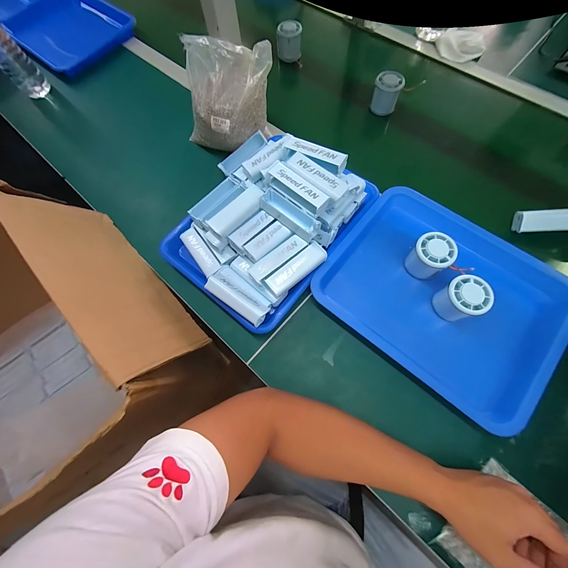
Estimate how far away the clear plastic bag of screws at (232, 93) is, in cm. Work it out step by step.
Endpoints: (225, 40), (225, 151)
Physical size: about 20.4 cm
Apparent size = 151 - 40 = 111 px
Focal length: about 260 px
Distance = focal length * physical size / apparent size = 260 * 20.4 / 111 = 47.8 cm
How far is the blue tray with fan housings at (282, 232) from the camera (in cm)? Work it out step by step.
Endpoints: (332, 149), (213, 300)
Physical size: about 31.4 cm
Apparent size = sqrt((332 - 213)^2 + (300 - 149)^2) = 192 px
Distance = focal length * physical size / apparent size = 260 * 31.4 / 192 = 42.5 cm
